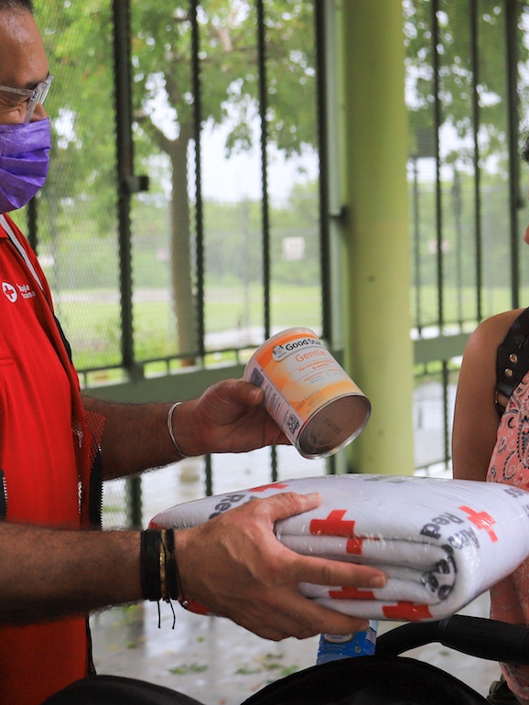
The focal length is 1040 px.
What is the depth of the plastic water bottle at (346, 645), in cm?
147.3
